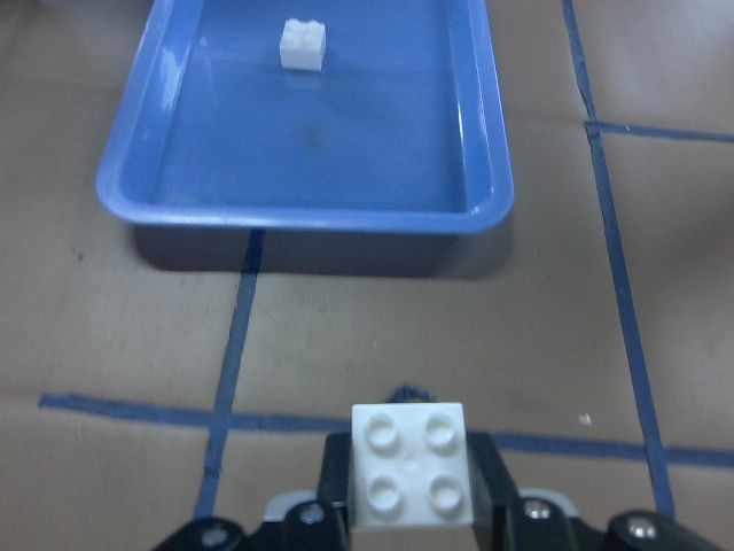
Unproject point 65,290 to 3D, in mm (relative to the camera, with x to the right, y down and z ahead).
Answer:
(-187, 9, 328)

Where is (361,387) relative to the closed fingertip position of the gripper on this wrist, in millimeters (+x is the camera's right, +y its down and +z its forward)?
(-16, 6, 144)

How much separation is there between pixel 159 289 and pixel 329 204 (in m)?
0.12

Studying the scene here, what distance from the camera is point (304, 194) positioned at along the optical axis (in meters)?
0.37

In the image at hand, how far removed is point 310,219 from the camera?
0.32 metres

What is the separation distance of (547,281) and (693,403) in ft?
0.35

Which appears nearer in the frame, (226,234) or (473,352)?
(473,352)

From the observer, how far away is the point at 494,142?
36.3 centimetres

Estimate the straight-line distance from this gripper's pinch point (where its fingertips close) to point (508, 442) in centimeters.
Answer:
15.0

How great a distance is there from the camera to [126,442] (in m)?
0.28

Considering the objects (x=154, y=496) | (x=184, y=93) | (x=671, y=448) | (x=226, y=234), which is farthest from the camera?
(x=184, y=93)

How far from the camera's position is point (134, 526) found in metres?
0.27

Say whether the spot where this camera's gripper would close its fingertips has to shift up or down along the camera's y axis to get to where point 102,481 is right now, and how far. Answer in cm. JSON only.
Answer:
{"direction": "down", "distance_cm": 4.9}

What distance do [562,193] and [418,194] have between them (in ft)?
0.34

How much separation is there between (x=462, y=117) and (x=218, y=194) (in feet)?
0.63

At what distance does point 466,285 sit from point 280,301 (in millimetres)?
117

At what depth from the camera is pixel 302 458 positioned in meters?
0.28

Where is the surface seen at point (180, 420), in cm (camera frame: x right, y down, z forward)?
(-10.3, 7.9, 29.1)

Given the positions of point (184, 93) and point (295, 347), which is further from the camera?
point (184, 93)

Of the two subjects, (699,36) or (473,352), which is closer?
(473,352)

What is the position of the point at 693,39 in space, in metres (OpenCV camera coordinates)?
(0.290, -0.211, 0.475)

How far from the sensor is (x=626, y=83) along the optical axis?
44.3cm

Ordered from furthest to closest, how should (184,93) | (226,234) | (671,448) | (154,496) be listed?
1. (184,93)
2. (226,234)
3. (671,448)
4. (154,496)

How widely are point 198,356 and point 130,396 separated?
4.2 centimetres

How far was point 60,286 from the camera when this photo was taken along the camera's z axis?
0.33 m

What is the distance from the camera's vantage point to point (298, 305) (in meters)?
0.33

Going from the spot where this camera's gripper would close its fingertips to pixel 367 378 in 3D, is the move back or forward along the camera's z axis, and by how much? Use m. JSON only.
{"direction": "forward", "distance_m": 0.147}
